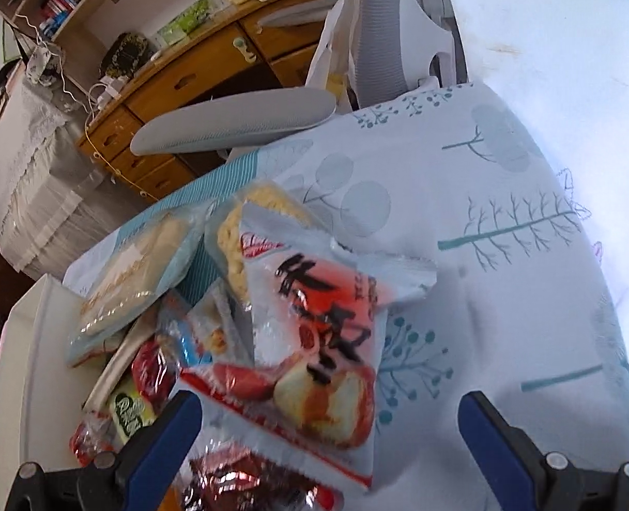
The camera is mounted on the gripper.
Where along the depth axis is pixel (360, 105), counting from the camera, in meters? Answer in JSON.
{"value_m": 0.335}
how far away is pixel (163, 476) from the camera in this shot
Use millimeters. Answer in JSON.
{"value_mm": 70}
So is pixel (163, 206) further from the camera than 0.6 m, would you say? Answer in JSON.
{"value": false}
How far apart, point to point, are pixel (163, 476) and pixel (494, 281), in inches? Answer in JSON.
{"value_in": 6.4}
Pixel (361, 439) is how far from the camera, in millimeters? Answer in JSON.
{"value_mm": 102}
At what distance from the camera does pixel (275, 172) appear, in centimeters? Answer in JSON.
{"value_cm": 25.4}
